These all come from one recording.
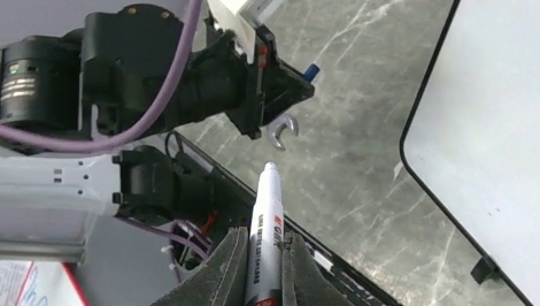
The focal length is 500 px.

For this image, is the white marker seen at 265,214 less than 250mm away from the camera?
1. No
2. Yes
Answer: 2. Yes
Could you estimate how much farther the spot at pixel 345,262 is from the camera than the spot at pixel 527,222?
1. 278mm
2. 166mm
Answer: 2. 166mm
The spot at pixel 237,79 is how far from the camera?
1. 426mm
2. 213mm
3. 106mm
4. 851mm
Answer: 1. 426mm
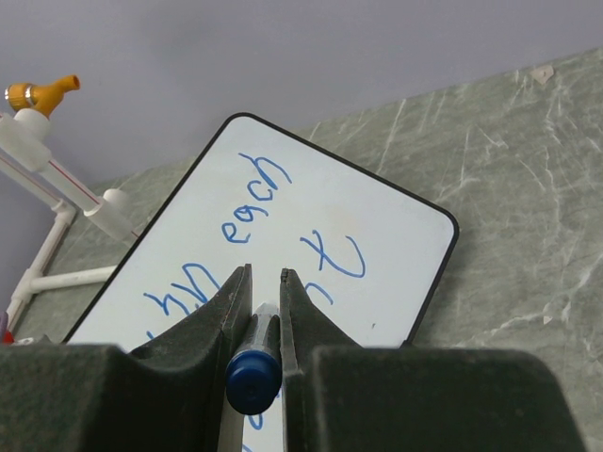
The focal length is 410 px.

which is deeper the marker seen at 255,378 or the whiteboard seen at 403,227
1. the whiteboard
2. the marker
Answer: 1. the whiteboard
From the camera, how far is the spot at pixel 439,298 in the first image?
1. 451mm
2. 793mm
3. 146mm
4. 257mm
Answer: 1. 451mm
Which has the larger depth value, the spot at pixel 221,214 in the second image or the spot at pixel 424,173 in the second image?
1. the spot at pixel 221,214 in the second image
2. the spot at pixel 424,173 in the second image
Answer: 2. the spot at pixel 424,173 in the second image
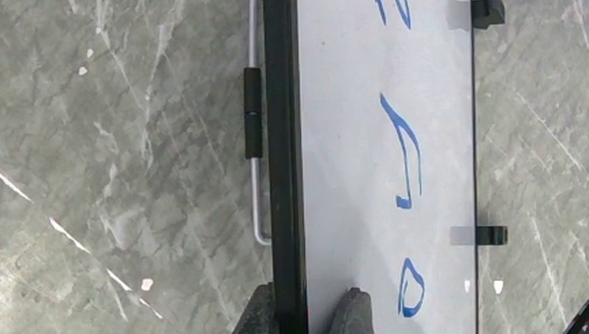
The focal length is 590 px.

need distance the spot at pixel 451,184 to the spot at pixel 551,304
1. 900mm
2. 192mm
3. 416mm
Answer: 2. 192mm
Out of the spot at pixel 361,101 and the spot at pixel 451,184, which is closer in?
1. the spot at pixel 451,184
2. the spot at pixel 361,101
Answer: 2. the spot at pixel 361,101
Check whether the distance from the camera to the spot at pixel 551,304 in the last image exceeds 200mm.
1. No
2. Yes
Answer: 2. Yes
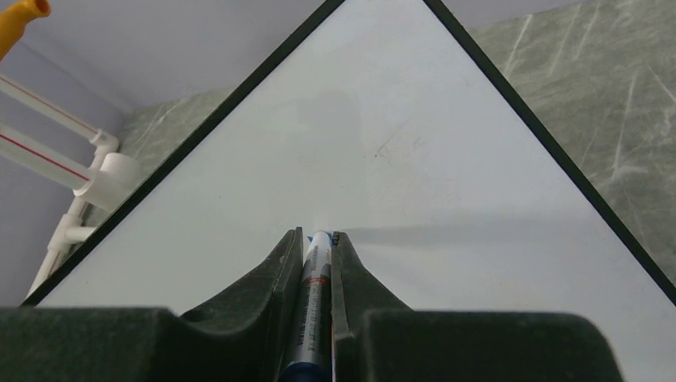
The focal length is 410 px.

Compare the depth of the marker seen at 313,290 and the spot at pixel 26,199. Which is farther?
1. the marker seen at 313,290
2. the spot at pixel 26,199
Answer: 2. the spot at pixel 26,199
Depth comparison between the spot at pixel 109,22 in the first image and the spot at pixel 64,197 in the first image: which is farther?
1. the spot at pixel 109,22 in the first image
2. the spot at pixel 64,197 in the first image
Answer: 2. the spot at pixel 64,197 in the first image
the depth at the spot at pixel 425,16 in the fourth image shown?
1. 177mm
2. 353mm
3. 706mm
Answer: 1. 177mm
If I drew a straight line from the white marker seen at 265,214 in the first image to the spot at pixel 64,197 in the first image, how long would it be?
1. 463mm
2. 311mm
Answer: 1. 463mm
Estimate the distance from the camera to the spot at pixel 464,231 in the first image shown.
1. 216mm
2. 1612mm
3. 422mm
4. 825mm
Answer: 3. 422mm
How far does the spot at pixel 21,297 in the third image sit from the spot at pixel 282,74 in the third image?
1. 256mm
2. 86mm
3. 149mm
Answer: 1. 256mm
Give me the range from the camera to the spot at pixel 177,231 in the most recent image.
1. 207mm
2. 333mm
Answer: 1. 207mm
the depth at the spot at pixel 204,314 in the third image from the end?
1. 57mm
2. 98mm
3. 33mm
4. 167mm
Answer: 2. 98mm
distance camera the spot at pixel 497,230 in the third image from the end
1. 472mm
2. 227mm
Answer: 1. 472mm
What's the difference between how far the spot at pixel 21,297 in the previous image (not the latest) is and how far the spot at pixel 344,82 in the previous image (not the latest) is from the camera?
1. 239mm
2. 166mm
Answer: 2. 166mm
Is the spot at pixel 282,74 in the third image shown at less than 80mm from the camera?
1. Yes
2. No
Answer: 2. No
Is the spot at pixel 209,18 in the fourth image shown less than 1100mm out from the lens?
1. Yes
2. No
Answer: 1. Yes
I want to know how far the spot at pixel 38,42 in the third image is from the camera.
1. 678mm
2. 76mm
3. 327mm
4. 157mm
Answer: 3. 327mm
